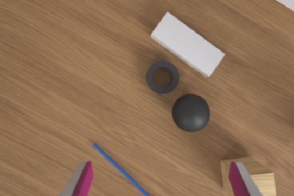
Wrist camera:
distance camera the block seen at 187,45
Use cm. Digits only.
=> 35.9
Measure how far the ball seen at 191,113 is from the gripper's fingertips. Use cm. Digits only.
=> 20.8
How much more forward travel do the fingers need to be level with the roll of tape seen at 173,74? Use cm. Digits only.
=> 24.2
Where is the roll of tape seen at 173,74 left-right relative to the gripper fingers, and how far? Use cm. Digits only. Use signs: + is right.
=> 1.8
